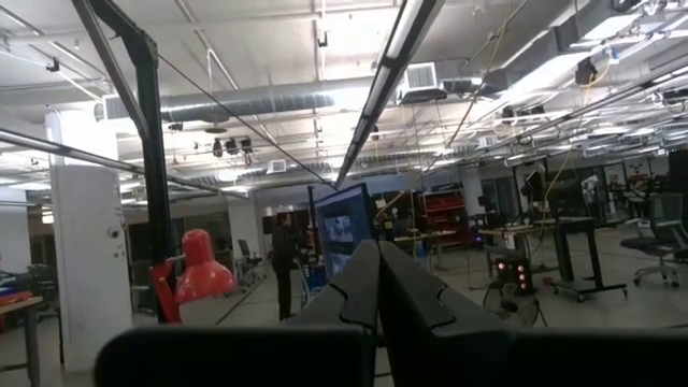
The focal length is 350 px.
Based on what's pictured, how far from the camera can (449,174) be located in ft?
18.284

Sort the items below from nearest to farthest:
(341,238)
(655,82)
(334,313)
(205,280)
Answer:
(334,313)
(205,280)
(341,238)
(655,82)

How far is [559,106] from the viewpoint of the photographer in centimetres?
504.9

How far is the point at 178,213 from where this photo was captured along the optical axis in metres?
5.198

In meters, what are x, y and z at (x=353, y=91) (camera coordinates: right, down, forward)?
(0.075, -1.086, 3.631)

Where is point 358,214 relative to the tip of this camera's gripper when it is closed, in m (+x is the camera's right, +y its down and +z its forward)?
(0.033, 0.046, 1.099)

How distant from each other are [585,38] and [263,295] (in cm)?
516.7

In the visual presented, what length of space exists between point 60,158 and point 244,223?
235.3 cm

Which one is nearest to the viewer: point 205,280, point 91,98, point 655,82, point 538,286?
point 205,280

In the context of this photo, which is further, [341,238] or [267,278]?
[267,278]

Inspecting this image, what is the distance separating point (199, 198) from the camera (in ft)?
17.287

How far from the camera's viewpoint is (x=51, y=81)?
3.224m

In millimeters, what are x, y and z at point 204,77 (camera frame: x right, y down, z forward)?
(-1427, -1193, 3501)

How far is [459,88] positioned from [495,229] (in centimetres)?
244.8

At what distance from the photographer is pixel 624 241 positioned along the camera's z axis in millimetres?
5340

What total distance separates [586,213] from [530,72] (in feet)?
6.905

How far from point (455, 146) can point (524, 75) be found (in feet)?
5.369

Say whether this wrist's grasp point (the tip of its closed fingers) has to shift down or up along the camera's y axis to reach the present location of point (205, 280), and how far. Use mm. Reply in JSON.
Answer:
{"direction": "down", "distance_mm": 142}

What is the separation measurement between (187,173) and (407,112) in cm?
335.8

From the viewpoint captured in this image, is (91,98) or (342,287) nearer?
(342,287)

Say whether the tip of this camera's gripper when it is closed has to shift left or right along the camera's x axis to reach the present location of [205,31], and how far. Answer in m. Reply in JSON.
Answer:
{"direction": "left", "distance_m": 1.150}

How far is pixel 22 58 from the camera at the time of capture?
2802 mm

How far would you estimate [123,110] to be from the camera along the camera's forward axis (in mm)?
3437

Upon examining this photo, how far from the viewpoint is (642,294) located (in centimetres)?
421.3

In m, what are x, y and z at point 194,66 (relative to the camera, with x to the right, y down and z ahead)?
(-1.431, -1.223, 3.259)

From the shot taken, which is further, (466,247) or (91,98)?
(466,247)

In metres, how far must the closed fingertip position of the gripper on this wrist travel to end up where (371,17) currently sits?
3.173
